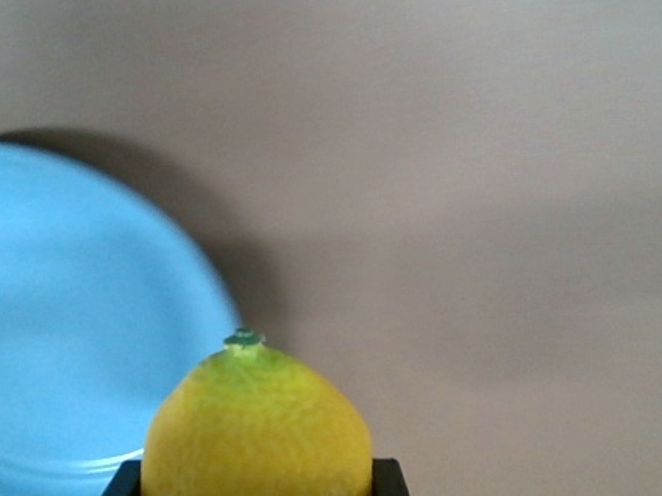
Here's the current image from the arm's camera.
what is distance of point (305, 142) to the camera
A rough figure will do.
About 25 cm.
How far does the camera sit from the blue plate located at (16, 323)? A rough figure will do.
About 28 cm.
distance from point (61, 325) to the blue plate located at (16, 323)? A rough figure will do.
About 2 cm.
Point (648, 368) and point (103, 245): distance? A rough figure will do.
About 26 cm.
What distance is point (648, 384) from the camera at? A rough figure will do.
About 30 cm.
